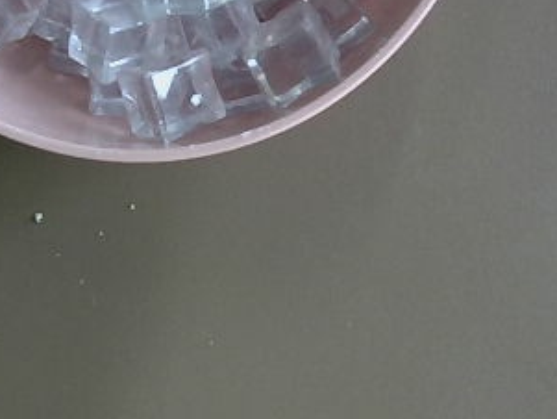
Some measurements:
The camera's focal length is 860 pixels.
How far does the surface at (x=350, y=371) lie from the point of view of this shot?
Around 0.339 m

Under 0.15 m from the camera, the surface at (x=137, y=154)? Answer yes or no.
No

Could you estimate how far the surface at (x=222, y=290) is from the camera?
Around 0.338 m

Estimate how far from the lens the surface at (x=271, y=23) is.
Around 0.261 m

